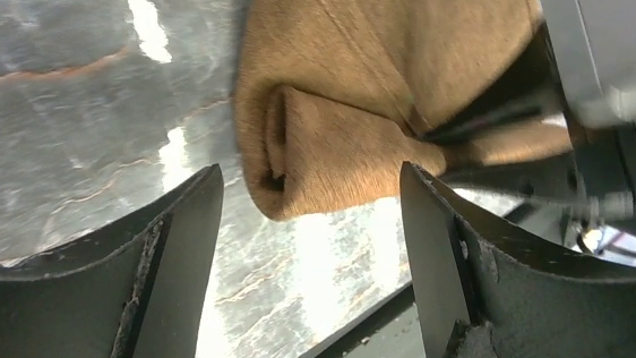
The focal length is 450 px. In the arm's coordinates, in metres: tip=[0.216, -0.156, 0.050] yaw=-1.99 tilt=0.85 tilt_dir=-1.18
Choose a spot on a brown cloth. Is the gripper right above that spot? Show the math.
Brown cloth: at (395, 5)
Spot straight below the gripper: (252, 145)
Gap right in the picture ≈ 0.085 m
Gap up in the picture ≈ 0.051 m
Picture right, in the arm's axes = (cos(yaw), sin(yaw)) = (cos(-1.99), sin(-1.99)) = (-0.407, -0.913)
Picture up, in the arm's axes = (-sin(yaw), cos(yaw)) = (0.913, -0.407)
Move = gap right × picture right + gap up × picture up = 0.085 × (-0.407, -0.913) + 0.051 × (0.913, -0.407) = (0.012, -0.098) m
New position = tip + move = (0.216, -0.156) + (0.012, -0.098) = (0.228, -0.254) m
Length of the move = √(0.012² + (-0.098)²) = 0.099 m
Lined up (within 0.02 m)? 0.099 ≥ 0.02, so no
